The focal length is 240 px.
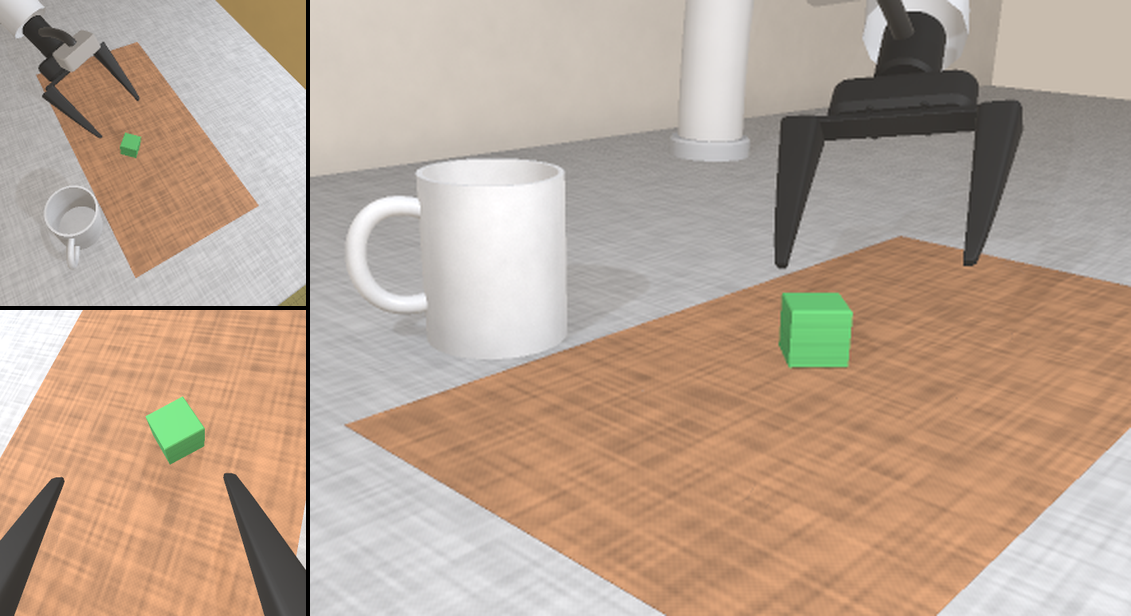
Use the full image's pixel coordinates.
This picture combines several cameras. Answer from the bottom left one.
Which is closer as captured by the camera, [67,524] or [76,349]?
[67,524]

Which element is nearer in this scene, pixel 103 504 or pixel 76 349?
pixel 103 504

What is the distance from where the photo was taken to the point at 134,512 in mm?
186

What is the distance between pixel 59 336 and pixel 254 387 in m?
0.212

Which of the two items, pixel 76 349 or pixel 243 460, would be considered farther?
pixel 76 349

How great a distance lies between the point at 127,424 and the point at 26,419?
102 mm

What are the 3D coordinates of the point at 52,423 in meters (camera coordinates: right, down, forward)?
(-0.094, -0.037, 0.229)

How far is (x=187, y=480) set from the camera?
0.611 ft

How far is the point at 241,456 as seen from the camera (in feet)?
0.607

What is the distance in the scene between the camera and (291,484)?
0.563 feet

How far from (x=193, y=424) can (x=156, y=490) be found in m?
0.058

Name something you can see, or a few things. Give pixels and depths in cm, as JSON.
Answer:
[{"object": "block", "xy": [177, 430], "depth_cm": 16.8}]

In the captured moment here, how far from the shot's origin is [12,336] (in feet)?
0.930

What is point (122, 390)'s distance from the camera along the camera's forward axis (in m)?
0.227

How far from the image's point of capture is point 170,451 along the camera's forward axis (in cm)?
17.2

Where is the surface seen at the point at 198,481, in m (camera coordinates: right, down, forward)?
(0.034, 0.014, 0.185)

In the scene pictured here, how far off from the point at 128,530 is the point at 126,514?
1.2 centimetres

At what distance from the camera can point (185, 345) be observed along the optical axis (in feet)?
0.760
